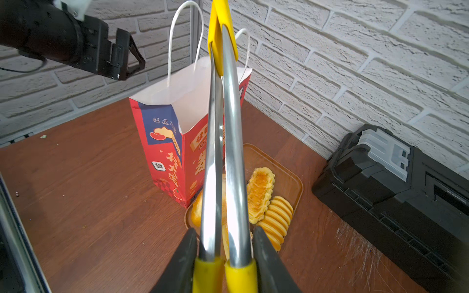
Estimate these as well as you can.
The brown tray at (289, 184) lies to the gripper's right.
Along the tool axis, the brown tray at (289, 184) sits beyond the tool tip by 33.2 centimetres.
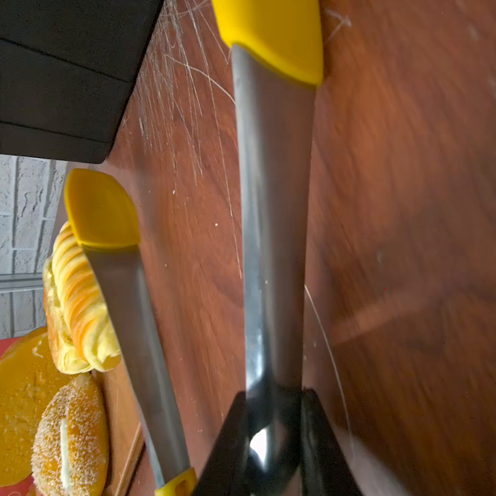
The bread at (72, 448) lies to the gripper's left.
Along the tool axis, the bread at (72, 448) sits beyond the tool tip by 8.6 centimetres.
